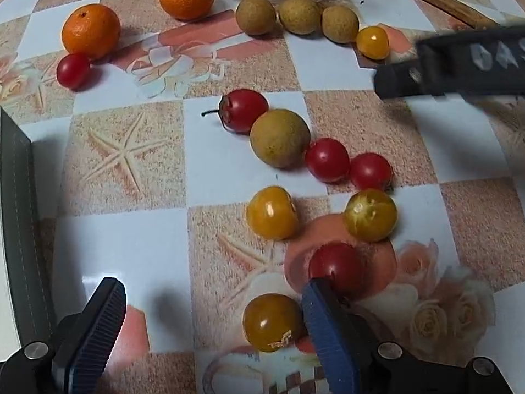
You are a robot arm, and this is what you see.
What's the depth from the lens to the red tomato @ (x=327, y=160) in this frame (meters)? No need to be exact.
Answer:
Roughly 0.14 meters from the viewpoint.
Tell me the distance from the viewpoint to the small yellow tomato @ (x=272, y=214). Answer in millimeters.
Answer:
Somewhere near 132 millimeters.
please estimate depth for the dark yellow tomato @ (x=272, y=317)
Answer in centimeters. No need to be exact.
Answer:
Around 11 centimeters.
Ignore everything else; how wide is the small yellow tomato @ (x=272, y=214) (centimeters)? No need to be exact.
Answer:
2 centimeters
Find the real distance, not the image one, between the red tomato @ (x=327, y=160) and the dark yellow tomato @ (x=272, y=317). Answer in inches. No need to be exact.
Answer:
About 3 inches.
